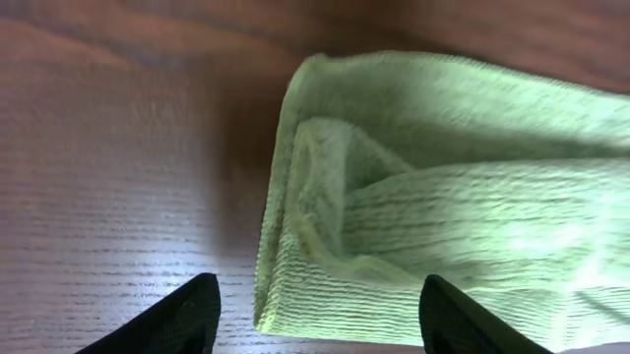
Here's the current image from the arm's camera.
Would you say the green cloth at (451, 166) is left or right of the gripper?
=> Right
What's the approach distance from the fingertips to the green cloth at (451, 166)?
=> Approx. 60 millimeters
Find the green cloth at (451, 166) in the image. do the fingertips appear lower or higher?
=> Lower
